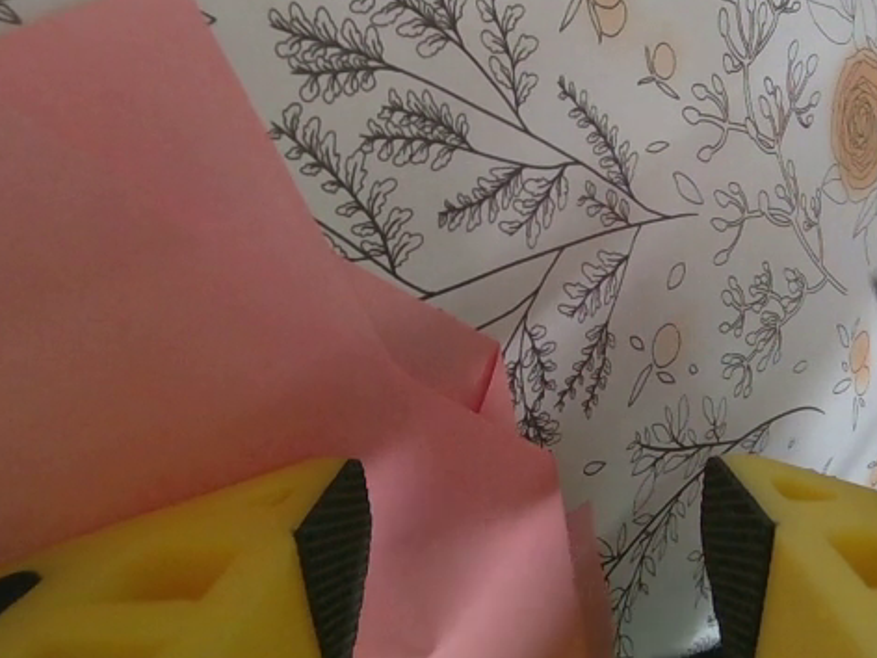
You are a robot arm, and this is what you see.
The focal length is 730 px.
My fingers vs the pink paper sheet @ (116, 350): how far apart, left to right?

4.4 cm to the left.

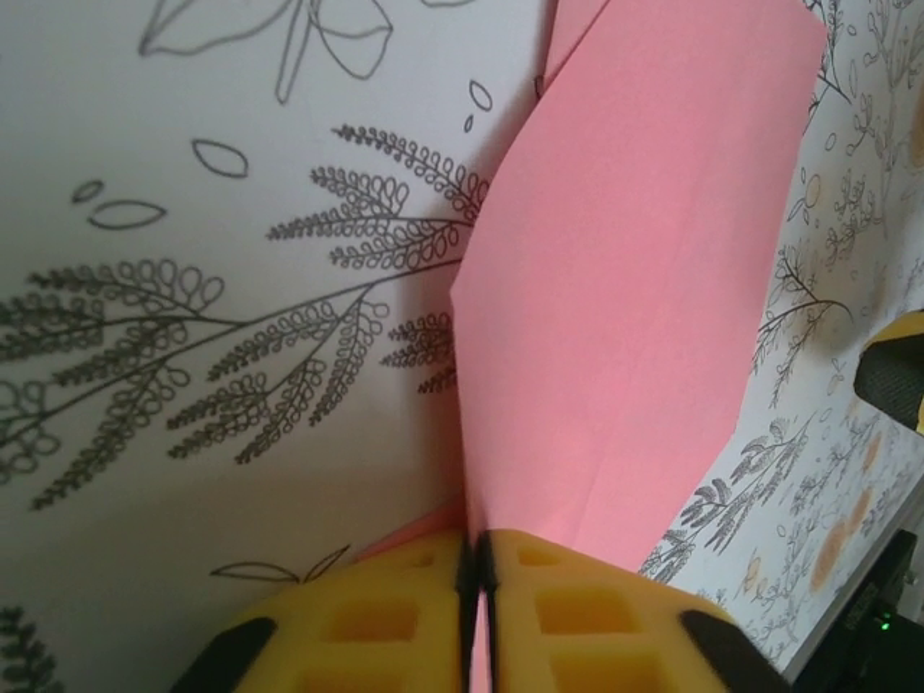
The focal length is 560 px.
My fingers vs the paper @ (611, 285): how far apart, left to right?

2.4 cm to the right.

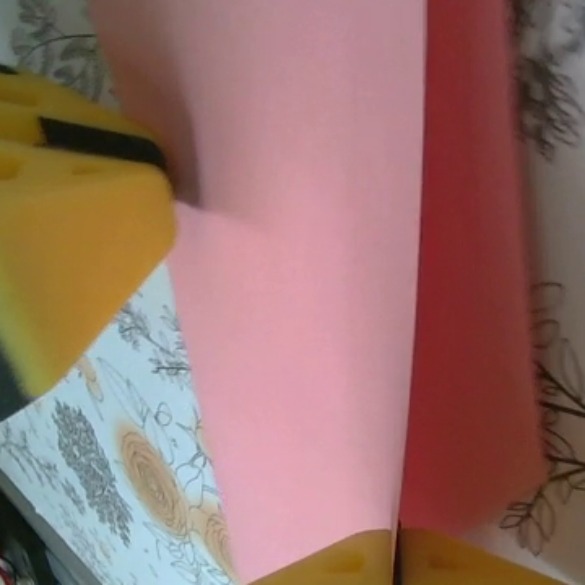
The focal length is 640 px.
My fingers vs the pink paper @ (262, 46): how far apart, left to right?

2.0 cm to the left.

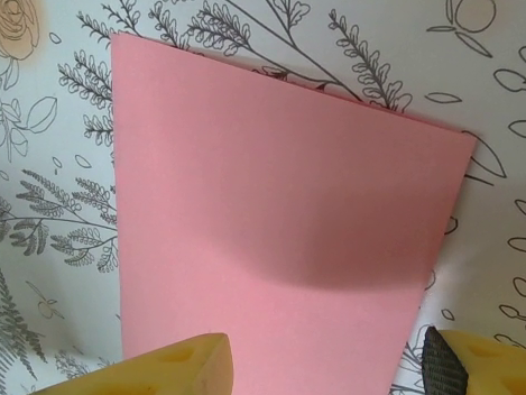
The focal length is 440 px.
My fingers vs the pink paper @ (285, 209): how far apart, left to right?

1.1 cm to the left.

